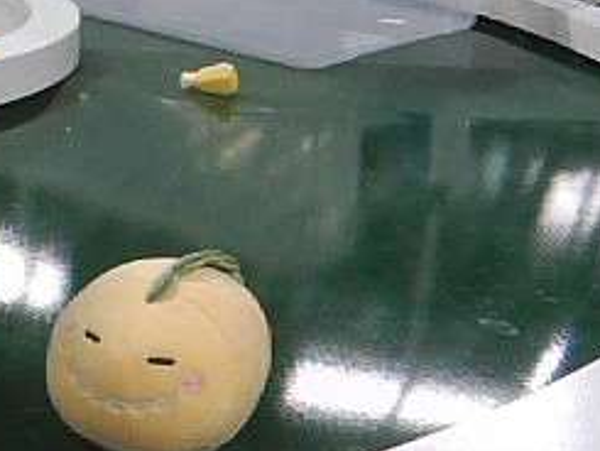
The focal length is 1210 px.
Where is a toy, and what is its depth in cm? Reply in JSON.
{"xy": [162, 349], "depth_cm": 42.0}
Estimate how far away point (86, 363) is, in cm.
42.5
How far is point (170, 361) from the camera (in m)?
0.420
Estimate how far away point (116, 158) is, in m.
0.801
